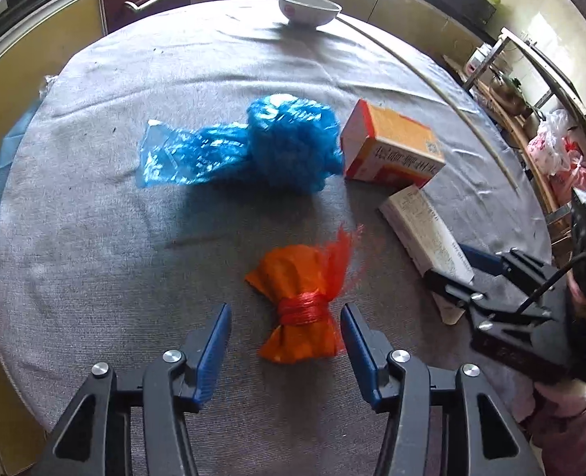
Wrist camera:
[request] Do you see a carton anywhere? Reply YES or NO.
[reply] YES.
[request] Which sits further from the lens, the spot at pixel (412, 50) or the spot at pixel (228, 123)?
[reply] The spot at pixel (412, 50).
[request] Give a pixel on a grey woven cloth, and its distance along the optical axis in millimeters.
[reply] (100, 249), 137 mm
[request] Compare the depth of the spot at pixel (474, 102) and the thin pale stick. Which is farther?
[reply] The spot at pixel (474, 102).
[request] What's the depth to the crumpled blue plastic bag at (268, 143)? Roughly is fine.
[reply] ~138 mm.
